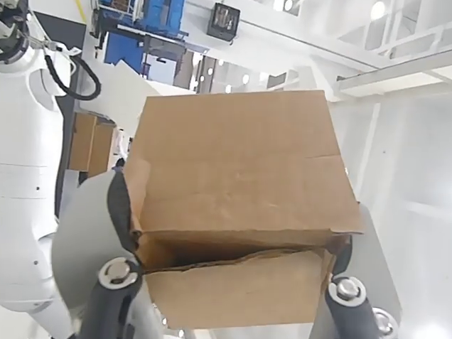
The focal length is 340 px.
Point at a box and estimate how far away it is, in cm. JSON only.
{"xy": [246, 208], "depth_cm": 10.8}
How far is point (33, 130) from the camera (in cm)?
46.8
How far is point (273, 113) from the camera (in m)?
0.135
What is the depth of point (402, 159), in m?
6.431
